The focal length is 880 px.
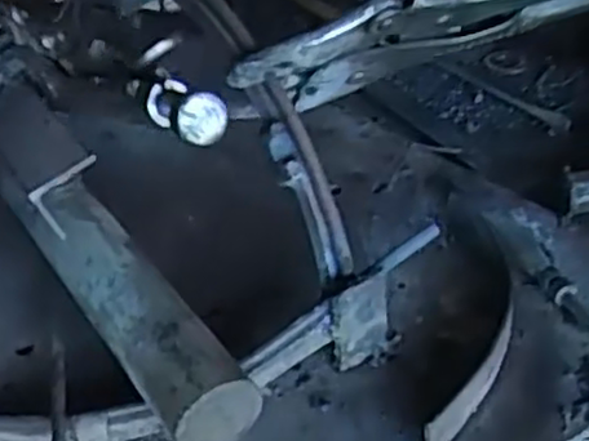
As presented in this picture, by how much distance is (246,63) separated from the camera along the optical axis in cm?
31.4

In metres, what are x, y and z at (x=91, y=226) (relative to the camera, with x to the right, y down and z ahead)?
(-0.082, 0.002, 0.357)

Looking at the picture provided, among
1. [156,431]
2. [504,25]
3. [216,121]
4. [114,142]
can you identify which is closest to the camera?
[216,121]

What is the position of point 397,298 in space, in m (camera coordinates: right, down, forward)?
(0.044, 0.033, 0.377)

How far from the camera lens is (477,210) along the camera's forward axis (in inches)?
15.57

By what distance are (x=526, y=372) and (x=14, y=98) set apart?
224 mm

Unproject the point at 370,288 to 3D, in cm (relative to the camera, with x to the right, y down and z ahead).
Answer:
(2.8, 2.5, 32.9)

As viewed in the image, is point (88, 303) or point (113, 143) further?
point (113, 143)

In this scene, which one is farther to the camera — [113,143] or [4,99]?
[113,143]

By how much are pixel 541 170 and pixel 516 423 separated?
0.608 feet

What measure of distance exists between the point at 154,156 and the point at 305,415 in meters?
0.207

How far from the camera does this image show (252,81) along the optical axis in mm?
320

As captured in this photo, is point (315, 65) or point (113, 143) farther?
point (113, 143)

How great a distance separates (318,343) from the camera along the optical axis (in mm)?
337

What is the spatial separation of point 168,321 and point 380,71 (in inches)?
5.24

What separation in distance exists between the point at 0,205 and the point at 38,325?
9.3cm

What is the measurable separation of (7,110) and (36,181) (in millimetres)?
56

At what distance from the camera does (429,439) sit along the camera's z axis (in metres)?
0.304

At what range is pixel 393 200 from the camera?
16.88 inches

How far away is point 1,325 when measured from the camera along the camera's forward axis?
0.386m

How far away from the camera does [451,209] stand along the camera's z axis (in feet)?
1.313

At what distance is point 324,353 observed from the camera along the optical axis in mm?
347

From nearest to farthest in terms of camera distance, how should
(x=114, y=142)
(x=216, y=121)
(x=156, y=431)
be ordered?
(x=216, y=121) → (x=156, y=431) → (x=114, y=142)
